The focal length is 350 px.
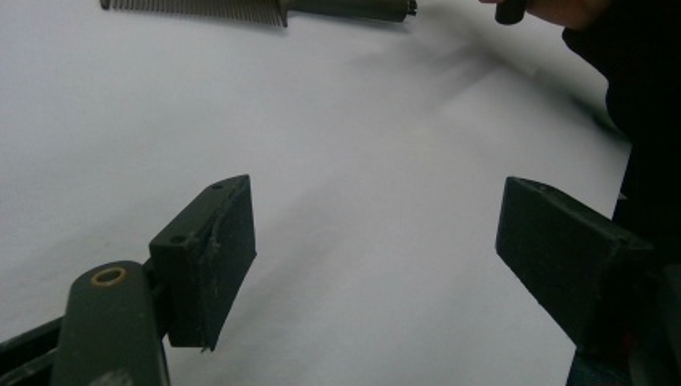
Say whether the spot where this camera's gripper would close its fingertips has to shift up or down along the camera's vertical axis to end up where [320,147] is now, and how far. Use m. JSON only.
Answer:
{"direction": "up", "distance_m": 0.032}

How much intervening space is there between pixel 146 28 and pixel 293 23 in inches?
3.77

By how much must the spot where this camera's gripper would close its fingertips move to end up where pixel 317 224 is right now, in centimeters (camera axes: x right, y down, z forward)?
(-2.1, 0.9, 5.6)

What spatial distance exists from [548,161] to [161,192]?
265 millimetres

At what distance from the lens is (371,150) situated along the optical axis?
0.207 meters

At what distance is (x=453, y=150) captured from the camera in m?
0.234

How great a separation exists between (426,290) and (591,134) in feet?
0.832

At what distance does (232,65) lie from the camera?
8.02 inches

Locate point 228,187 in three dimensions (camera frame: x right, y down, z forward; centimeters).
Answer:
(-2.9, -0.1, 9.0)

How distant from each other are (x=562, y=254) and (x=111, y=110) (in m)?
0.186

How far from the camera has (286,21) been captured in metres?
0.236

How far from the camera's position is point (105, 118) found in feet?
0.519

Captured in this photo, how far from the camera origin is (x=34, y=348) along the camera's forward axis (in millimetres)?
58

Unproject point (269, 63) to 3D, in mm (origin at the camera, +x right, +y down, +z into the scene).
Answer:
(-44, -80, 217)

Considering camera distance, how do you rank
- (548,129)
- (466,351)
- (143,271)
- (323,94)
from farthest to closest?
1. (548,129)
2. (323,94)
3. (466,351)
4. (143,271)

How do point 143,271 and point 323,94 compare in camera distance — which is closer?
point 143,271

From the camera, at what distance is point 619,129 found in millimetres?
331

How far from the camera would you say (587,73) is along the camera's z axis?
37.8cm

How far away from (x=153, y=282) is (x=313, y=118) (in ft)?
0.497

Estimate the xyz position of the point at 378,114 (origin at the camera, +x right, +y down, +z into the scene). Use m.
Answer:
(0.026, -0.050, 0.226)

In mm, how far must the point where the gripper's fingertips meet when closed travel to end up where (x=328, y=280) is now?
56

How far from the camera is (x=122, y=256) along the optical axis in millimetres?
131

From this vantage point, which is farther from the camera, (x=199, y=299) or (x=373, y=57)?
(x=373, y=57)

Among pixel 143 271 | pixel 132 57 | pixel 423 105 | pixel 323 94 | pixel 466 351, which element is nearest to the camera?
pixel 143 271

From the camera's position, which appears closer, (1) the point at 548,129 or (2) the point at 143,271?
(2) the point at 143,271

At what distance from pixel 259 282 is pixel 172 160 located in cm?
7.0

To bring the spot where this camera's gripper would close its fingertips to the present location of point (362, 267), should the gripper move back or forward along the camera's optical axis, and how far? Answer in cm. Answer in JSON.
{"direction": "forward", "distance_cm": 5.2}
